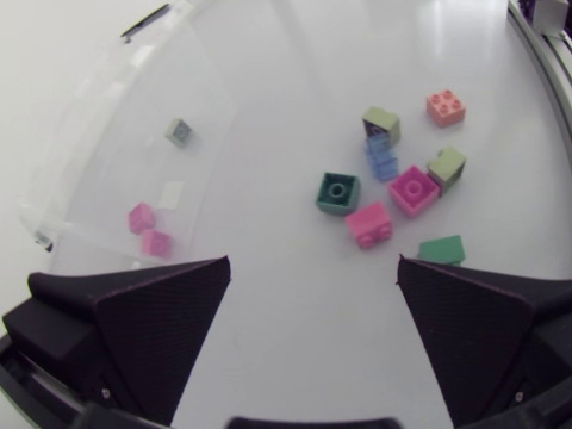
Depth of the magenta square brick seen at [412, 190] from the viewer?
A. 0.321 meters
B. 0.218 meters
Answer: B
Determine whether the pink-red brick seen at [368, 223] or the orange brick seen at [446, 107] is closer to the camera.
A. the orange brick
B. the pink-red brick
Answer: B
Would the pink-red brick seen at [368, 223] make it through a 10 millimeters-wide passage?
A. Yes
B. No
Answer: B
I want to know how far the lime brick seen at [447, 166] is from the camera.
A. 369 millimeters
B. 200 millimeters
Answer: B
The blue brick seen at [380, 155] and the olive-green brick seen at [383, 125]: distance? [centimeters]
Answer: 3.3 centimeters
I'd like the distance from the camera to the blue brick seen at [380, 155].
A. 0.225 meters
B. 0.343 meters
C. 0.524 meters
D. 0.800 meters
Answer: A
